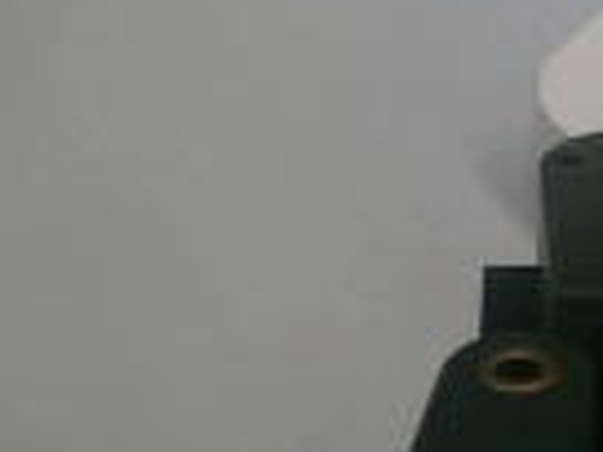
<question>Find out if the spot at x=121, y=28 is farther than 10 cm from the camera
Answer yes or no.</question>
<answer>yes</answer>
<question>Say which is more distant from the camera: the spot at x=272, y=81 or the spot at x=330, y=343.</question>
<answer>Farther: the spot at x=272, y=81</answer>
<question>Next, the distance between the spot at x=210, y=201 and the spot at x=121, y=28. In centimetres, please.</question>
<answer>About 7 cm apart.</answer>
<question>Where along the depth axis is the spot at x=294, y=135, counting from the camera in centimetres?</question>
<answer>27 cm.</answer>
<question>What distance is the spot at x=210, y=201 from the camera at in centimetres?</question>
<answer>I'd estimate 26 cm.</answer>
